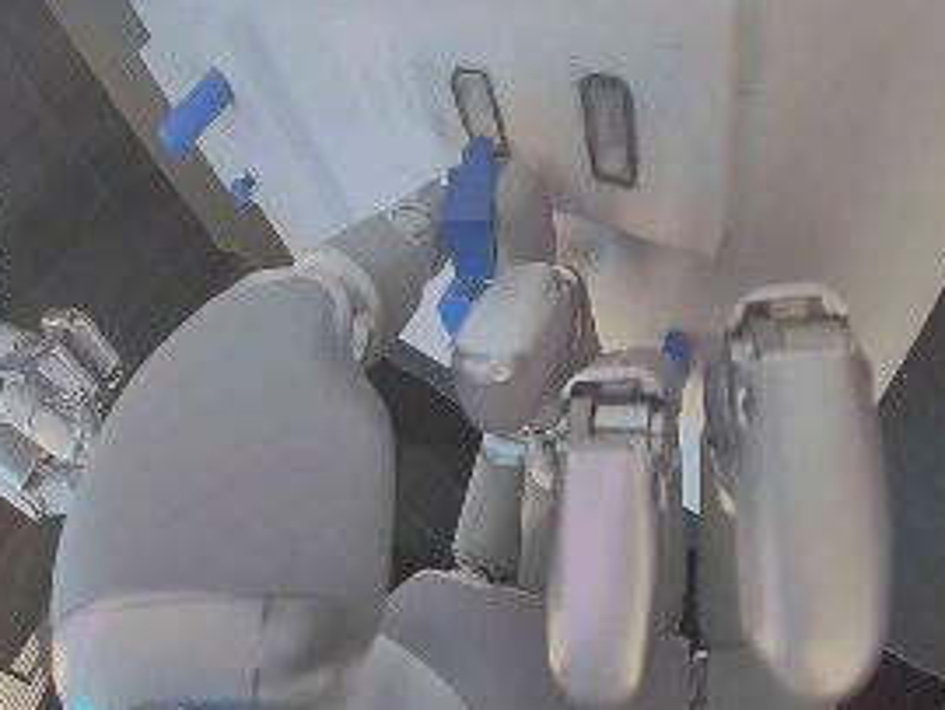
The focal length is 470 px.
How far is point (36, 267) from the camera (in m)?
0.796
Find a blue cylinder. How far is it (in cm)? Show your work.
Pixel: (211, 96)
Edges: (164, 146), (226, 85)
Size in the image = sqrt((226 - 164)^2 + (146 - 85)^2) = 87 px
Real size: about 3.6 cm
Distance from the camera = focal length * real size / size in the image = 470 * 3.6 / 87 = 19.4 cm
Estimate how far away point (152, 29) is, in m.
0.247
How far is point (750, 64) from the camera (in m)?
0.070
